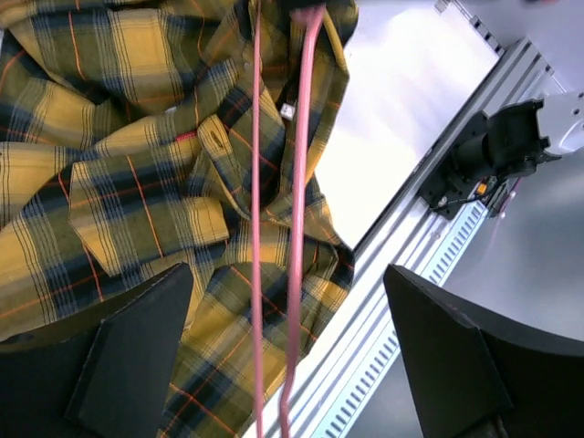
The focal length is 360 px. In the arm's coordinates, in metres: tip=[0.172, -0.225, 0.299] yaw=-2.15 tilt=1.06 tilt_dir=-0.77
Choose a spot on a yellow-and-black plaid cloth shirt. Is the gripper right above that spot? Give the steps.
Yellow-and-black plaid cloth shirt: at (126, 93)
Spot straight below the gripper: (210, 276)
Offset right in the picture ≈ -0.100 m
Offset up in the picture ≈ 0.183 m
Picture right, in the arm's axes = (cos(yaw), sin(yaw)) = (cos(-2.15), sin(-2.15)) = (-0.547, -0.837)
Picture up, in the arm's axes = (-sin(yaw), cos(yaw)) = (0.837, -0.547)
Move = offset right * picture right + offset up * picture up = -0.100 * (-0.547, -0.837) + 0.183 * (0.837, -0.547) = (0.208, -0.016) m
Target = tip + move = (0.172, -0.225) + (0.208, -0.016) = (0.380, -0.241) m
Distance to move = sqrt(0.208^2 + (-0.016)^2) = 0.209 m
Lined up (within 0.02 m)? 0.209 >= 0.02, so no
